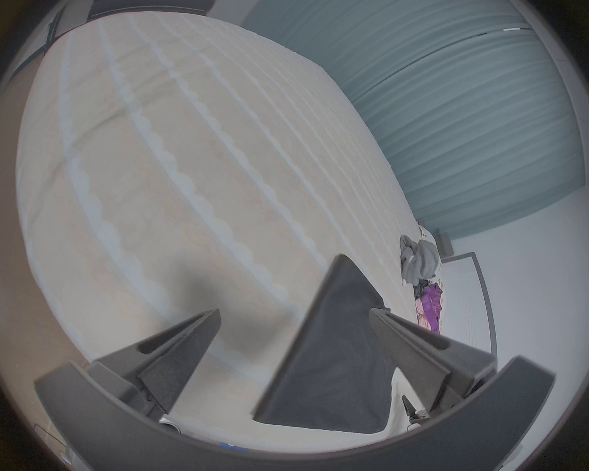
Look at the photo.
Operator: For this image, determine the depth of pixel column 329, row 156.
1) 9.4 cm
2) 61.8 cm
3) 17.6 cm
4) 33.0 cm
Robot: 4
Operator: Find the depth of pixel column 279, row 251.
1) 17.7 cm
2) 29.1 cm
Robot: 1
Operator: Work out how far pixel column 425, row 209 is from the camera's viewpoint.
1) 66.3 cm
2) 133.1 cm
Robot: 2
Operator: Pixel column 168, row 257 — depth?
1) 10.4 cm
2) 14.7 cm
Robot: 1
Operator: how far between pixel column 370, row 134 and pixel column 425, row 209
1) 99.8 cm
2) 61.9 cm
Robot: 1
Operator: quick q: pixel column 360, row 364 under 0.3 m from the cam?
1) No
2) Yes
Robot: 2
